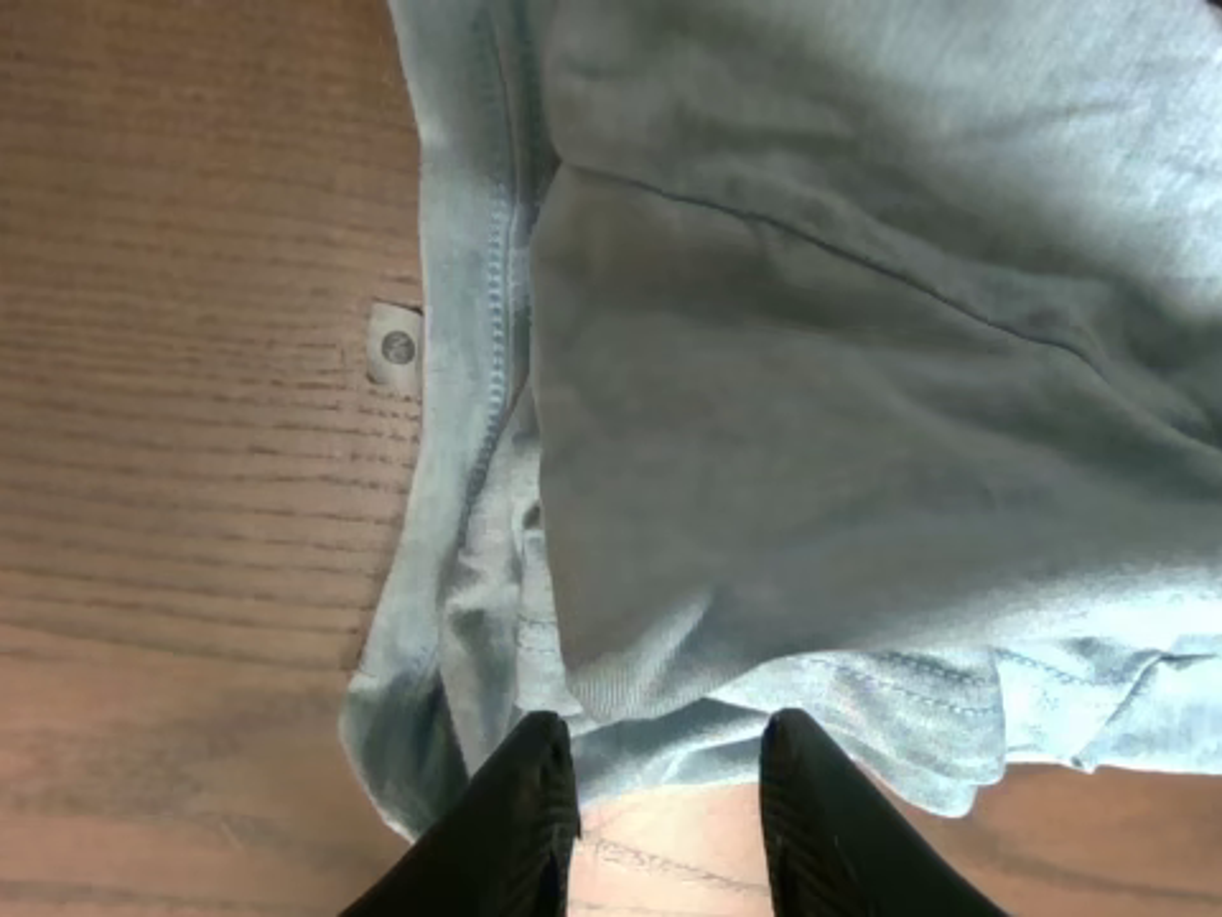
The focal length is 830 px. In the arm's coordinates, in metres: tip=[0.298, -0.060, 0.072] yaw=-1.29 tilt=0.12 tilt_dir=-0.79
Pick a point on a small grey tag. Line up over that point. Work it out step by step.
Small grey tag: at (393, 319)
Where the gripper would land: (630, 533)
Gap right in the image ≈ -0.043 m
Gap up in the image ≈ 0.031 m
Image right, in the arm's axes = (cos(yaw), sin(yaw)) = (cos(-1.29), sin(-1.29)) = (0.277, -0.961)
Image up, in the arm's axes = (-sin(yaw), cos(yaw)) = (0.961, 0.277)
Move = gap right × image right + gap up × image up = -0.043 × (0.277, -0.961) + 0.031 × (0.961, 0.277) = (0.018, 0.050) m
New position = tip + move = (0.298, -0.060) + (0.018, 0.050) = (0.316, -0.010) m
Length of the move = √(0.018² + 0.050²) = 0.053 m
Lined up before the move (within 0.02 m)? 0.053 ≥ 0.02, so no
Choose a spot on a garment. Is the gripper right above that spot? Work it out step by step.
Garment: at (953, 370)
Where the gripper would land: (630, 533)
Gap right in the image ≈ 0.063 m
Gap up in the image ≈ 0.023 m
Image right, in the arm's axes = (cos(yaw), sin(yaw)) = (cos(-1.29), sin(-1.29)) = (0.277, -0.961)
Image up, in the arm's axes = (-sin(yaw), cos(yaw)) = (0.961, 0.277)
Move = gap right × image right + gap up × image up = 0.063 × (0.277, -0.961) + 0.023 × (0.961, 0.277) = (0.040, -0.054) m
New position = tip + move = (0.298, -0.060) + (0.040, -0.054) = (0.338, -0.114) m
Length of the move = √(0.040² + (-0.054)²) = 0.067 m
Lined up (within 0.02 m)? 0.067 ≥ 0.02, so no
